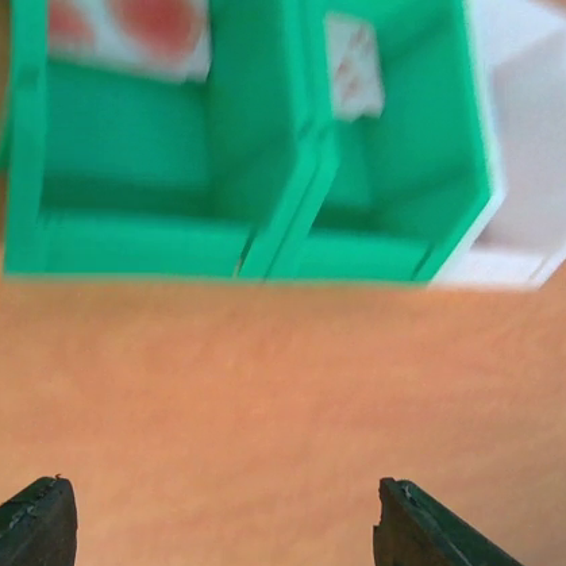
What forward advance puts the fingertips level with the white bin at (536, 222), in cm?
29.7
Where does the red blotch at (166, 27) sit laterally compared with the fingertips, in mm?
left by 32
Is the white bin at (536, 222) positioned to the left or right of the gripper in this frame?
right
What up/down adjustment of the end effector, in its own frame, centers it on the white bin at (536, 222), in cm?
down by 2.8
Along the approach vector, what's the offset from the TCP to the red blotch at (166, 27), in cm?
23.7
